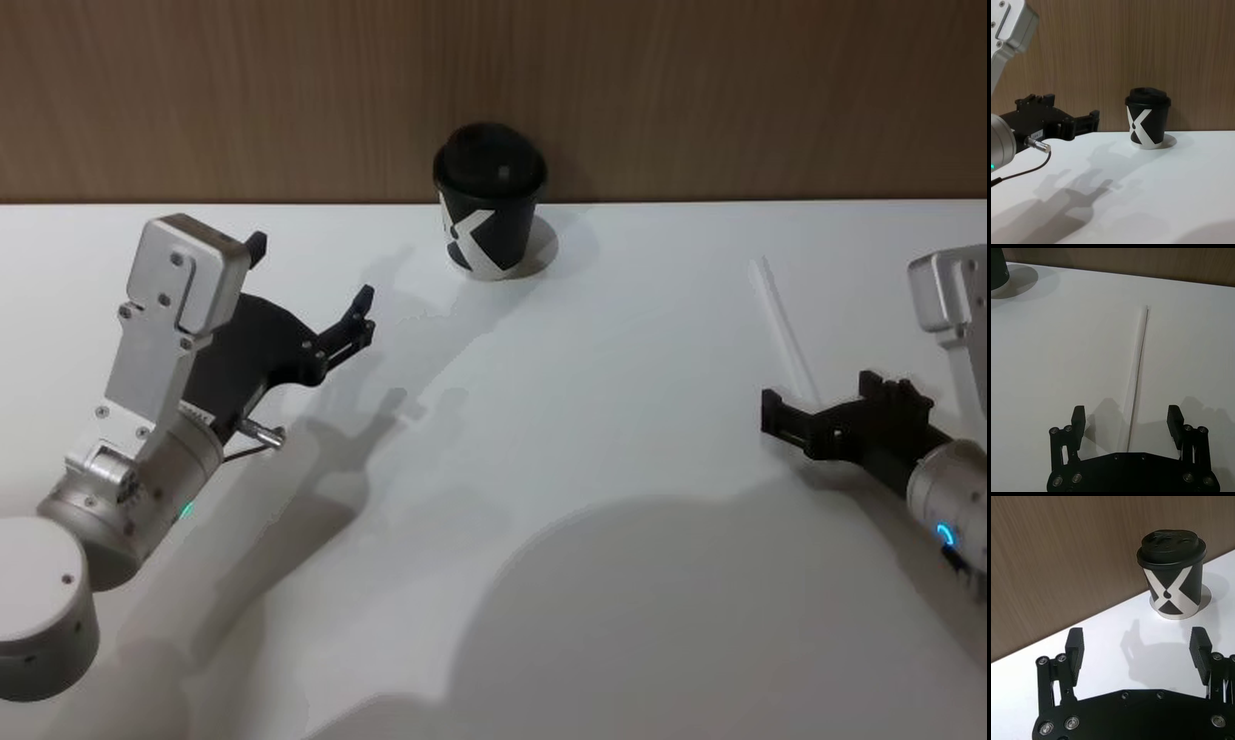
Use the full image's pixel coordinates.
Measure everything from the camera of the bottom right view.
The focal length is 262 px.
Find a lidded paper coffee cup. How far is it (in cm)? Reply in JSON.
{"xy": [1171, 577], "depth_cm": 31.4}
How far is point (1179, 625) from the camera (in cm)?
35.0
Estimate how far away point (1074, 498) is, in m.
0.337
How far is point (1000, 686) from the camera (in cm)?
32.3
